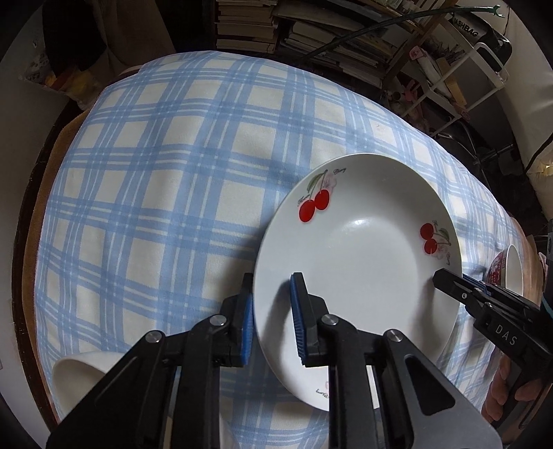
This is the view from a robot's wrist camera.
Give a pixel on the cherry-print plate, and its distance along the optical axis in inches.

(356, 263), 5.7 in

Locate a blue-checked cloth and estimate the distance from the camera (inches).

(166, 193), 5.1 in

